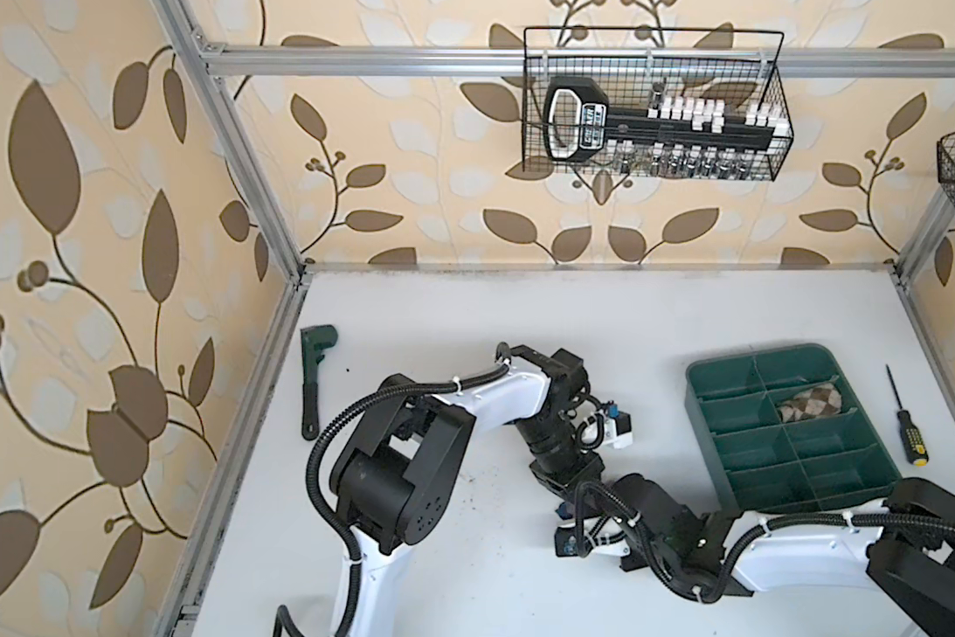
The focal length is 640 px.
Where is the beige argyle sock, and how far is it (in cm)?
(821, 399), 96.0 cm
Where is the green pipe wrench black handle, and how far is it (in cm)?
(314, 337), 110.7 cm
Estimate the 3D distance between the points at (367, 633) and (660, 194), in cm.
82.3
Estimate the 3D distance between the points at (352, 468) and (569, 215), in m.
0.716
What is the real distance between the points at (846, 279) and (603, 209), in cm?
47.8
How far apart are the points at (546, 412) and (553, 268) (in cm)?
56.2
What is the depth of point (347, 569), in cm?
59.6
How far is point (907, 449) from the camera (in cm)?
96.6
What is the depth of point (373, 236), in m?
1.212
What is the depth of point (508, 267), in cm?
123.5
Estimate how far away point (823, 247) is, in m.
1.226
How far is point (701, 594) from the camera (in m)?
0.647
